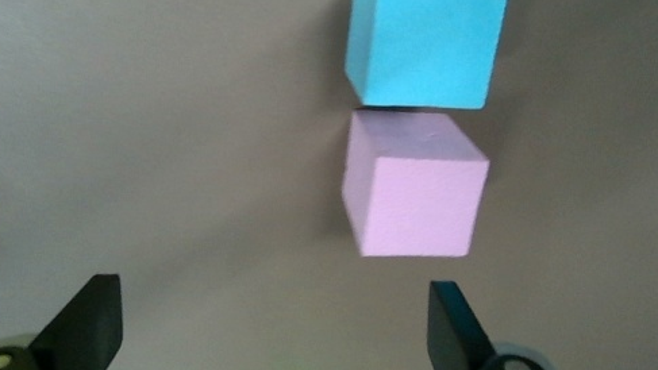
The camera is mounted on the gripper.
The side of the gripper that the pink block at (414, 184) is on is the right.
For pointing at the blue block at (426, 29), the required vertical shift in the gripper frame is up.
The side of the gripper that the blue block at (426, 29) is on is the right.
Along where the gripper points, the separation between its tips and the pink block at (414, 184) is 0.105 m.
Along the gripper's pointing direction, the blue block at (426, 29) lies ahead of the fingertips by 0.086 m.
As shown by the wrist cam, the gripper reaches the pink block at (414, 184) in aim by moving up.
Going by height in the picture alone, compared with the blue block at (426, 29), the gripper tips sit lower.
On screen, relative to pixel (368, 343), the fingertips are higher.
